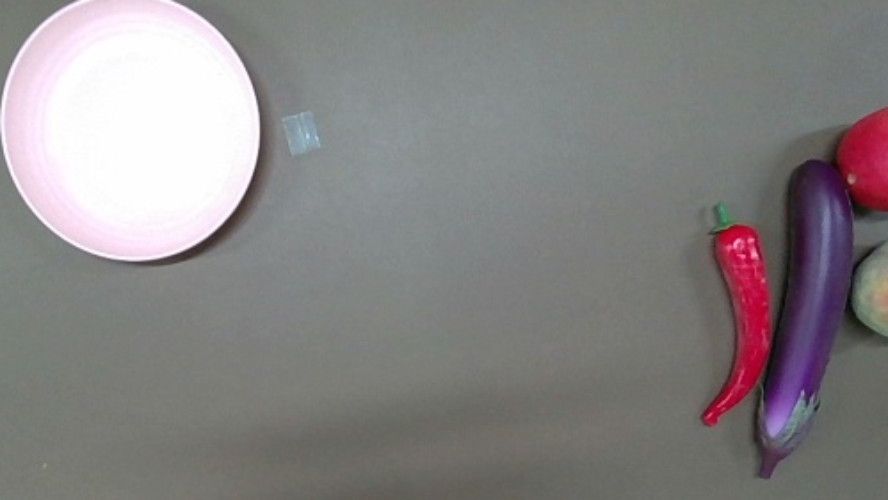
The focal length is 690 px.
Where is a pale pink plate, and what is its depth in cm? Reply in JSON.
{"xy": [134, 125], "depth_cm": 53.4}
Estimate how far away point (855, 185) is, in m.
0.508
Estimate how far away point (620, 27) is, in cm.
52.5
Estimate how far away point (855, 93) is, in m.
0.528
